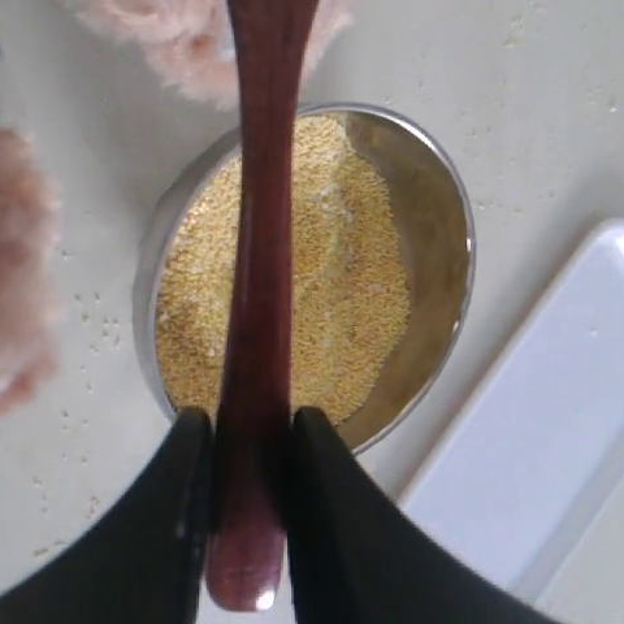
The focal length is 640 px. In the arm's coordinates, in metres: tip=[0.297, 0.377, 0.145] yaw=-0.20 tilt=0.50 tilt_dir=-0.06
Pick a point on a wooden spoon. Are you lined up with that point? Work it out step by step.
Wooden spoon: pixel (272, 29)
Where the gripper would land: (62, 267)
Error right in the image: about 0.003 m
Error up in the image: about 0.075 m
Image right, in the arm's axes = (cos(yaw), sin(yaw)) = (cos(-0.20), sin(-0.20)) = (0.980, -0.199)
Image up, in the arm's axes = (-sin(yaw), cos(yaw)) = (0.199, 0.980)
Move = error right * image right + error up * image up = 0.003 * (0.980, -0.199) + 0.075 * (0.199, 0.980) = (0.018, 0.073) m
Target = tip + move = (0.297, 0.377) + (0.018, 0.073) = (0.315, 0.450) m
Distance to move = sqrt(0.018^2 + 0.073^2) = 0.075 m
Lined up (within 0.02 m)? 0.075 >= 0.02, so no
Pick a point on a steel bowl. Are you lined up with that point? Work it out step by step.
Steel bowl: pixel (430, 204)
Where the gripper would land: (62, 267)
Error right in the image: about 0.131 m
Error up in the image: about 0.025 m
Image right, in the arm's axes = (cos(yaw), sin(yaw)) = (cos(-0.20), sin(-0.20)) = (0.980, -0.199)
Image up, in the arm's axes = (-sin(yaw), cos(yaw)) = (0.199, 0.980)
Move = error right * image right + error up * image up = 0.131 * (0.980, -0.199) + 0.025 * (0.199, 0.980) = (0.133, -0.002) m
Target = tip + move = (0.297, 0.377) + (0.133, -0.002) = (0.430, 0.375) m
Distance to move = sqrt(0.133^2 + (-0.002)^2) = 0.133 m
Lined up (within 0.02 m)? 0.133 >= 0.02, so no
